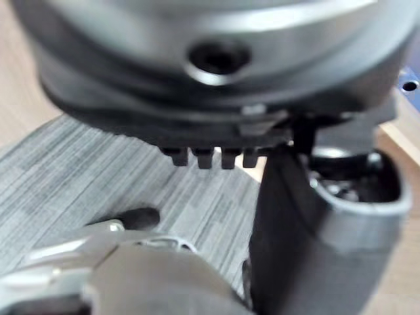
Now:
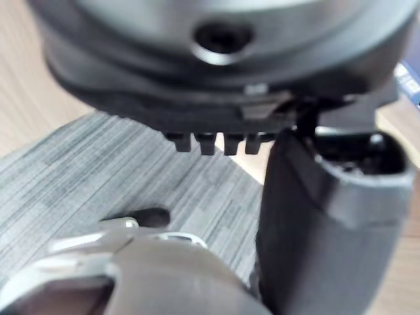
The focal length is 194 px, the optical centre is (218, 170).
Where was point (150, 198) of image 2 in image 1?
[138, 198]
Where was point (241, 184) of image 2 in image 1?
[231, 179]
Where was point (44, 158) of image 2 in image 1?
[21, 163]
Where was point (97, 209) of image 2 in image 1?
[81, 212]
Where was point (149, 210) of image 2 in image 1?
[137, 210]
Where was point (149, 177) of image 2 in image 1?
[136, 176]
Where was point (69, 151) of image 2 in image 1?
[47, 154]
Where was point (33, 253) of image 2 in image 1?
[17, 263]
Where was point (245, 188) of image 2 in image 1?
[235, 183]
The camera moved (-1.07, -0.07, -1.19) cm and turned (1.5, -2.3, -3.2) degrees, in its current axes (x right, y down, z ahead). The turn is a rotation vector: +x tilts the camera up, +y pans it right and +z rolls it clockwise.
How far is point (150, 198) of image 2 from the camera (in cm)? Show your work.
Match in image 1: (138, 198)
Lens distortion: small
Corrected for the turn = (138, 198) rotated by (-1.5, 2.3, 3.2) degrees = (145, 198)
Shift in x = 145 - 150 = -5 px, too small to triangulate
Depth: about 58.7 cm
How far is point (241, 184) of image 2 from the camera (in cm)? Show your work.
Match in image 1: (231, 179)
Lens distortion: small
Corrected for the turn = (231, 179) rotated by (-1.5, 2.3, 3.2) degrees = (238, 185)
Shift in x = 238 - 241 = -3 px, too small to triangulate
Depth: about 72.6 cm
